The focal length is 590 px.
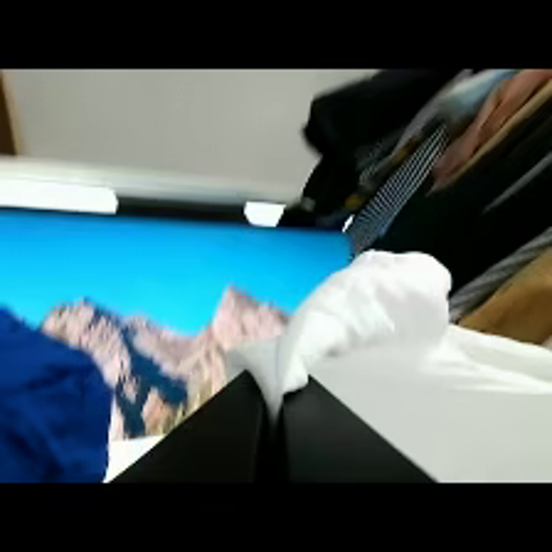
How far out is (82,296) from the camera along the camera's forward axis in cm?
73.7

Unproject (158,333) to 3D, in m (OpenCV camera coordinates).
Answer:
(-0.121, 0.060, 0.731)

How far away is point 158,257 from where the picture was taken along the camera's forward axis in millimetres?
842

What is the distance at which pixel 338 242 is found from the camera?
3.460 feet

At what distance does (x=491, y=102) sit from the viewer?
1.050 m

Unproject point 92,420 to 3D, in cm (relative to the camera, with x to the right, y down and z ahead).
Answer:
(-16.5, 13.5, 59.3)

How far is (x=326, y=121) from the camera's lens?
0.900 metres

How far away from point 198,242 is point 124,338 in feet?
0.814

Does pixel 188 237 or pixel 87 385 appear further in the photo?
pixel 188 237

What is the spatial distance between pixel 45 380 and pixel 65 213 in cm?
32.5

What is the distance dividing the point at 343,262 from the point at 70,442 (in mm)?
593

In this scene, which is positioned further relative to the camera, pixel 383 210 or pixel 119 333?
pixel 383 210

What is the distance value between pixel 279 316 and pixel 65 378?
0.349 meters

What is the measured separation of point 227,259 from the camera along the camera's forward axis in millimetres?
902

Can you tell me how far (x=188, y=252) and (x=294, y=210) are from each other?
0.269 meters

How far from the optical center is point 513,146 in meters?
1.032

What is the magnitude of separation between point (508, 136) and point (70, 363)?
2.712 feet

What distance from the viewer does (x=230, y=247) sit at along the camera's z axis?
92.7 cm

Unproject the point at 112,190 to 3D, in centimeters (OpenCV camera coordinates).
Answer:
(-21.3, -13.9, 86.8)

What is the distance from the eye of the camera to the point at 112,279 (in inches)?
30.56

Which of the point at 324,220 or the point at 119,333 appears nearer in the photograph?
the point at 119,333
